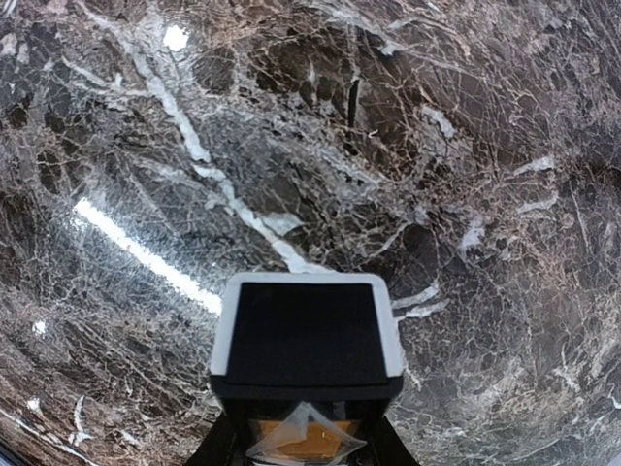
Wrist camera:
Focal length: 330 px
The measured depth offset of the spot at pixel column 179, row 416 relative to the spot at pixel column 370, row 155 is 1.5 inches.
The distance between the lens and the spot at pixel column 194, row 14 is 3.8 inches.
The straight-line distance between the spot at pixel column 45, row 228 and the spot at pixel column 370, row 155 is 5.6 inches.
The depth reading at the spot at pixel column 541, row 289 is 5.0 inches.
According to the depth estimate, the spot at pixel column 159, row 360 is 5.5 inches from the camera.
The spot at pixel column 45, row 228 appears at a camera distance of 4.8 inches.
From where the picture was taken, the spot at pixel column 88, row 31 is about 3.8 inches away.
